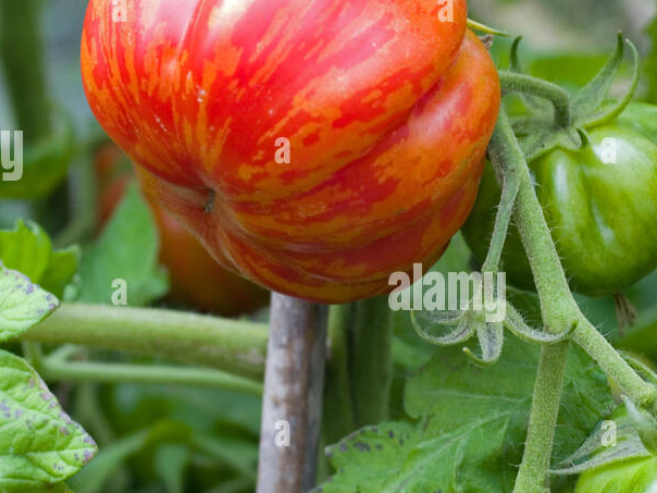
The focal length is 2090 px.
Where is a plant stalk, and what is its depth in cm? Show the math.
Pixel: (159, 335)
Edge pixels: (38, 323), (264, 347)
Apparent span = √((264 − 38)² + (347 − 323)²) = 227 px
Actual span ≈ 5.4 cm
Depth = focal length × actual span ÷ apparent span = 2090 × 5.4 ÷ 227 = 49.7 cm
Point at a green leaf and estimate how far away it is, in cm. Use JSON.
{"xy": [431, 480], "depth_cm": 45.2}
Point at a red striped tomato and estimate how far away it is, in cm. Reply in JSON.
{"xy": [294, 88], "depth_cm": 38.8}
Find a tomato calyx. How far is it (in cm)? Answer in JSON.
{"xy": [643, 421], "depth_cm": 39.8}
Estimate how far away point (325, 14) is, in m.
0.391
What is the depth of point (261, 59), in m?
0.388
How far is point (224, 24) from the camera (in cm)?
38.9
